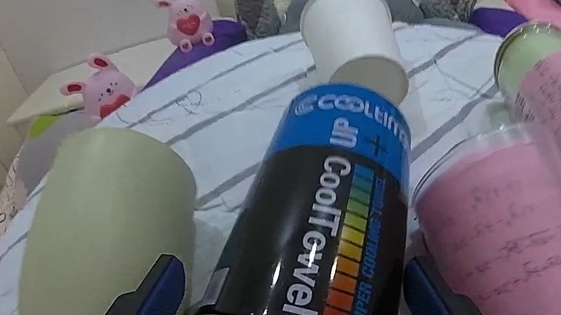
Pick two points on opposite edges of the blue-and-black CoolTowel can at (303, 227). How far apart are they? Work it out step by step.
Real size ≈ 5.6 cm
Edge pixels: (238, 216), (406, 246)
Apparent size = √((406 − 238)² + (246 − 216)²) = 171 px
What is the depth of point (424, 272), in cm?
9.7
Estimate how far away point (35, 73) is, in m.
1.35
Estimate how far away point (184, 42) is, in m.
0.74
